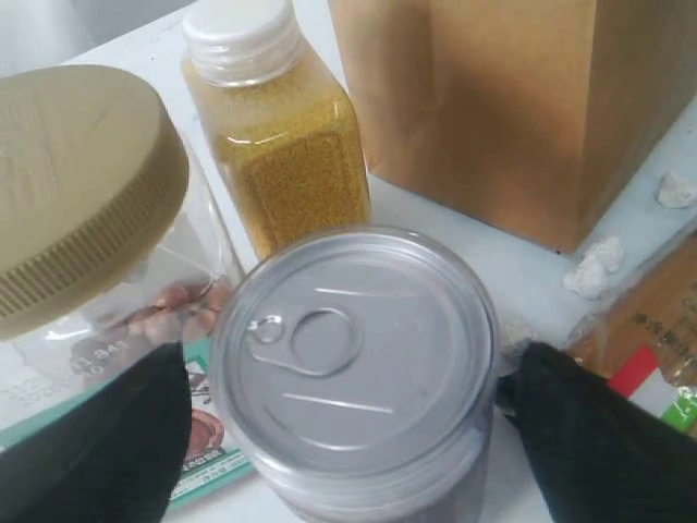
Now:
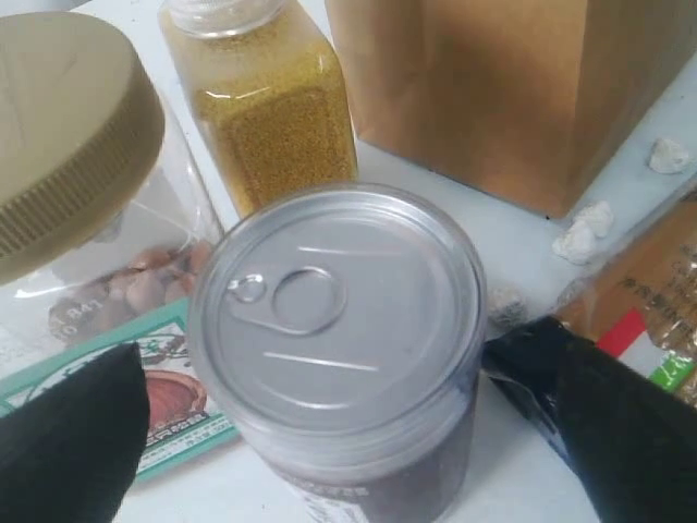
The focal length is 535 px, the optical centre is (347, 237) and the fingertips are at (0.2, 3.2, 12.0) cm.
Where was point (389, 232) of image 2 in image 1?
[402, 273]
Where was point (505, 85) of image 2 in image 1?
[513, 126]
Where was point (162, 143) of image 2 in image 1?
[187, 189]
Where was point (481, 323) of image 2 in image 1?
[495, 362]
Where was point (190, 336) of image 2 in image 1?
[210, 374]
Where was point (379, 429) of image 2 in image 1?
[396, 471]
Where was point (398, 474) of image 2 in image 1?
[414, 515]
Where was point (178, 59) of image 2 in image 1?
[200, 105]
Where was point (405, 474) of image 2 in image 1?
[422, 515]
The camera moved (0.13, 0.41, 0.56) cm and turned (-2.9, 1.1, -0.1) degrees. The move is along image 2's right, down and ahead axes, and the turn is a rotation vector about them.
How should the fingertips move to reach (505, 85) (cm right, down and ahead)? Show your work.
In image 1: (513, 126)
Lens distortion: small
Without the rotation = (513, 126) rotated by (2.9, -1.1, 0.1) degrees = (504, 98)
Shift in y = 98 - 85 = 13 px
Pixels from centre = 98 - 237 = -139 px
Depth = (focal length * move down - pixels from centre * move ahead) / shift = (535 * 0.41 - (-139) * 0.56) / 13 = (219.35 - (-77.84)) / 13 = 297.19 / 13 = 22.9 cm
Right of the camera = (x - centre x) * depth / focal length = (505 - 347) * 22.9 / 535 = 6.8 cm
Down from the camera = (y - centre y) * depth / focal length = (85 - 237) * 22.9 / 535 = -6.5 cm
Offset = (right, down, depth) - fingertips = (6.8, -6.5, 22.9) - (0.2, 3.2, 12.0) = (6.6, -9.7, 10.9) cm
Between the fingers? no
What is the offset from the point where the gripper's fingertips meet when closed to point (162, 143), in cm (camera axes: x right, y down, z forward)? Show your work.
In image 1: (187, 189)
Lens distortion: small
Without the rotation = (187, 189) rotated by (2.9, -1.1, 0.1) degrees = (175, 161)
Shift in y = 161 - 143 = 18 px
Pixels from centre = 161 - 237 = -76 px
Depth = (focal length * move down - pixels from centre * move ahead) / shift = (535 * 0.41 - (-76) * 0.56) / 18 = (219.35 - (-42.56)) / 18 = 261.91 / 18 = 14.6 cm
Right of the camera = (x - centre x) * depth / focal length = (162 - 347) * 14.6 / 535 = -5.0 cm
Down from the camera = (y - centre y) * depth / focal length = (143 - 237) * 14.6 / 535 = -2.6 cm
Offset = (right, down, depth) - fingertips = (-5.0, -2.6, 14.6) - (0.2, 3.2, 12.0) = (-5.2, -5.8, 2.6) cm
Between the fingers? no
